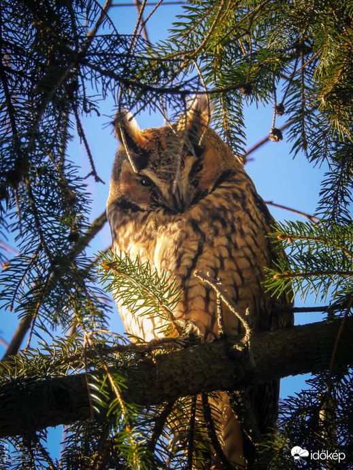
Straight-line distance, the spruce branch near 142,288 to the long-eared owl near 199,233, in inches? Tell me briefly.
Looks like 5.0 in.
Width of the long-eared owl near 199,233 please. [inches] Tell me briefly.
5.6 in or so.
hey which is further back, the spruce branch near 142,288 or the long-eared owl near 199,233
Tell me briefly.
Looks like the long-eared owl.
